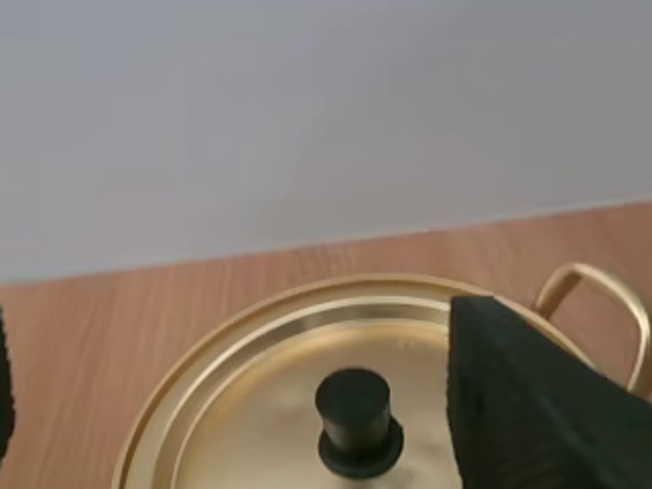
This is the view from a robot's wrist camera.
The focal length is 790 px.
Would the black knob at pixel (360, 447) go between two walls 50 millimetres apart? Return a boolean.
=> true
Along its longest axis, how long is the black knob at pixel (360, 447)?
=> I'd say 0.032 metres.
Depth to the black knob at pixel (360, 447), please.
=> Roughly 0.236 metres from the viewpoint.
